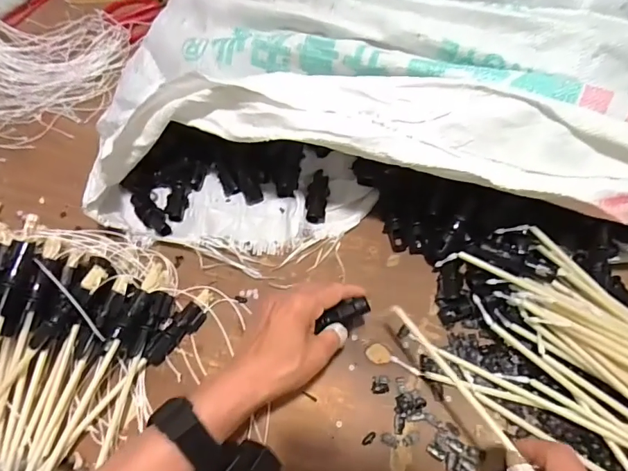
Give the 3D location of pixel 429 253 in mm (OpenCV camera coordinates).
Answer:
(118, 18, 457)

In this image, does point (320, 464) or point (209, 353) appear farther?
point (209, 353)

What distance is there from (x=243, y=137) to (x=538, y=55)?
268 millimetres

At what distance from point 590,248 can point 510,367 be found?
13.4 centimetres

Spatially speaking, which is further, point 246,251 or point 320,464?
point 246,251

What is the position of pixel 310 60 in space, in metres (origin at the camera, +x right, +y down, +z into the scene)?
(-0.004, -0.169, 0.432)

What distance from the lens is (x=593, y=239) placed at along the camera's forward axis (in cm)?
41.1

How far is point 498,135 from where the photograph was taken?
364 mm

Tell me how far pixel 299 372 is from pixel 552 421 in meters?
0.227

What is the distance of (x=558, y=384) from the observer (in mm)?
393

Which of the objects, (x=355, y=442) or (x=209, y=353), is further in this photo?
(x=209, y=353)

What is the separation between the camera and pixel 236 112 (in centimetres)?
41.0

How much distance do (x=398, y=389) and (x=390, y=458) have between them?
57mm

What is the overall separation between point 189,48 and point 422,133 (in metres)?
0.270

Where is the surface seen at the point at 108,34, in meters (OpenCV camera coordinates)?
(-0.286, -0.280, 0.623)

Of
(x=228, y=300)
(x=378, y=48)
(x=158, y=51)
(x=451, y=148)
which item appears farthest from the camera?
(x=158, y=51)

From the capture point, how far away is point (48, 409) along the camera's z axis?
1.277 ft

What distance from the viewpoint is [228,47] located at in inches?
17.96

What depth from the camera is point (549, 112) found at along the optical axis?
349 millimetres

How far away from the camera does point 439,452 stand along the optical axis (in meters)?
0.378

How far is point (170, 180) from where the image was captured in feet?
1.668

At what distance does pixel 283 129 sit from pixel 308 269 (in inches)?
6.07

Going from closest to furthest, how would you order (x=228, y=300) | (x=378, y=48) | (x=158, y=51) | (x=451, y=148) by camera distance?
1. (x=451, y=148)
2. (x=378, y=48)
3. (x=228, y=300)
4. (x=158, y=51)
